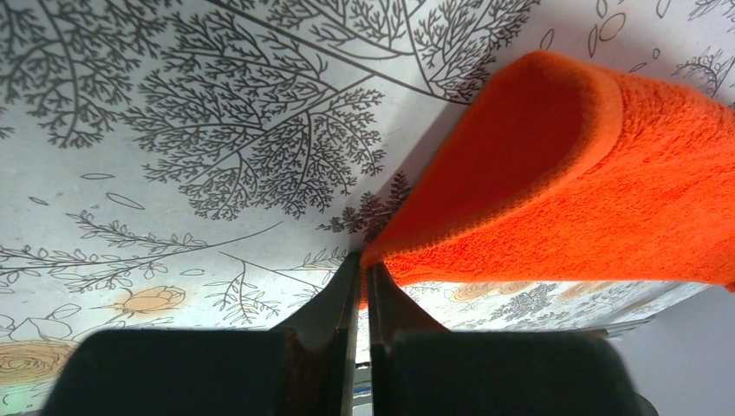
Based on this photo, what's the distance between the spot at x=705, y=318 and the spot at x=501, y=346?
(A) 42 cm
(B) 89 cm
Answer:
B
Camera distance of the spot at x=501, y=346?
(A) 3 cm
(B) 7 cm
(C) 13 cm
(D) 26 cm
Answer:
A
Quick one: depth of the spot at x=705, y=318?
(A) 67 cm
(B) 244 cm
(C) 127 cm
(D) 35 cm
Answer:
A
